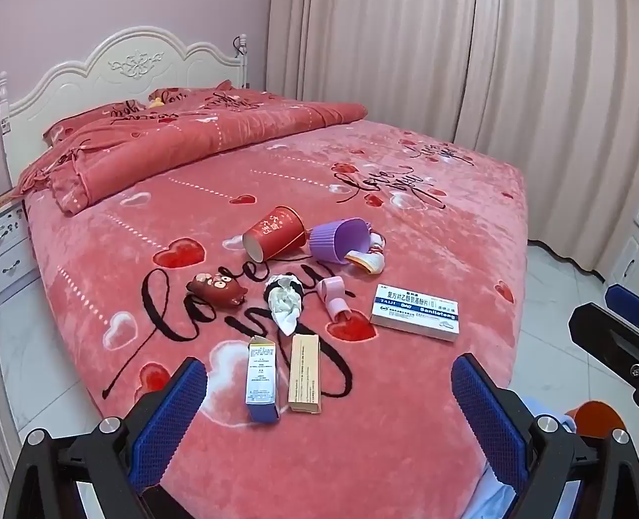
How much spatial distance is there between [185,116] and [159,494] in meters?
1.340

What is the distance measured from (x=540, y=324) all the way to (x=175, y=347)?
1415mm

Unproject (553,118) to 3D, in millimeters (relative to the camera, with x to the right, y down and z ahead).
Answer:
(1356, -858, 1258)

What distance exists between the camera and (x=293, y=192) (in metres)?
0.706

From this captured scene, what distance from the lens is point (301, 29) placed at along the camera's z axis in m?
1.862

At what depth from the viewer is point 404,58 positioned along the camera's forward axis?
1629 mm

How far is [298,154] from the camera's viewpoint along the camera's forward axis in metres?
1.002

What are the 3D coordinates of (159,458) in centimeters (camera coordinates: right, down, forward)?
(-4.6, 5.5, 6.5)

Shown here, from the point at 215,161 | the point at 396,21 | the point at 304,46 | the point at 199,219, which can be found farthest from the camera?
the point at 304,46

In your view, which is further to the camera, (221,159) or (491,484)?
(221,159)

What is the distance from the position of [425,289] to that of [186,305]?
1.092ft

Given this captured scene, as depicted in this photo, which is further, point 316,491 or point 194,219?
point 194,219

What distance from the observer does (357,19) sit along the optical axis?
64.64 inches

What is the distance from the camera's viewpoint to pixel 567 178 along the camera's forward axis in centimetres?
136.6

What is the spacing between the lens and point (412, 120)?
180.9 cm

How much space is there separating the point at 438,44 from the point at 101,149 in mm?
1883

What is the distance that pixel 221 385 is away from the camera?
27.7 cm
